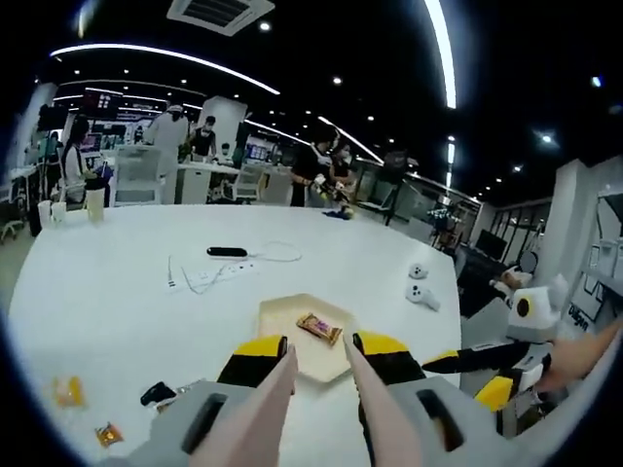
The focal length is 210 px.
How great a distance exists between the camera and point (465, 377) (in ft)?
0.951

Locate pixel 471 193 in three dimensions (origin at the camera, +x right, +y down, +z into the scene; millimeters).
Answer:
(4561, -1361, 4684)

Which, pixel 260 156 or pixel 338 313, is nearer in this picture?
pixel 338 313

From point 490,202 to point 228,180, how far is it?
22.456 feet

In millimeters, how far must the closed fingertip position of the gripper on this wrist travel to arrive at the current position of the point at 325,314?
318

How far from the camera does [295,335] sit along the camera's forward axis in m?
0.350

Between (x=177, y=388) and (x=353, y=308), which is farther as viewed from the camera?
(x=353, y=308)

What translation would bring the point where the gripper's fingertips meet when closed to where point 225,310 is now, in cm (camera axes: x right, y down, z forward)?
(-17.2, 8.7, 22.7)

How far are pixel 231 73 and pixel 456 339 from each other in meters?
4.318

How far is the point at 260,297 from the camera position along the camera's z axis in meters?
0.429

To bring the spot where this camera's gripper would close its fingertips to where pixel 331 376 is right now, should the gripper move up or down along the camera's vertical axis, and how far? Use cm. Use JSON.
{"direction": "down", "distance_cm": 14.9}

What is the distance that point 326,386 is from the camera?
0.850ft

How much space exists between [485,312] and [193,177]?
116.18 inches

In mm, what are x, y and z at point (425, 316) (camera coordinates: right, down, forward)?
(334, 236, 533)

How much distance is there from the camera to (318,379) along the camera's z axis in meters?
0.244

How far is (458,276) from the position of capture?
7.963 ft

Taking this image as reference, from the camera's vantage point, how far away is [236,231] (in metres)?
0.737

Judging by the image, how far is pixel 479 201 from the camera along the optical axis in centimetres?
460.8

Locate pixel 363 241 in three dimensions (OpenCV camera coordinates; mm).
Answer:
(263, 13, 1128)

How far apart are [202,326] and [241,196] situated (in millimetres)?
2804

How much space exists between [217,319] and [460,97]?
3.490m

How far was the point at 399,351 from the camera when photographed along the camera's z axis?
7.6 centimetres

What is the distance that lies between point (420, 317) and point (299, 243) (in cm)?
51.9

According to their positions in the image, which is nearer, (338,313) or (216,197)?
(338,313)

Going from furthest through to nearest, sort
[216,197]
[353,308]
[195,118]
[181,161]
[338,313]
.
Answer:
[195,118], [216,197], [181,161], [353,308], [338,313]

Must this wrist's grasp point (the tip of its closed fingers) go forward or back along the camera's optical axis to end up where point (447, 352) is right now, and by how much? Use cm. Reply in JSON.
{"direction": "forward", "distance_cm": 6.3}

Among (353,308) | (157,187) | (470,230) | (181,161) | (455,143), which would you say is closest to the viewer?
(353,308)
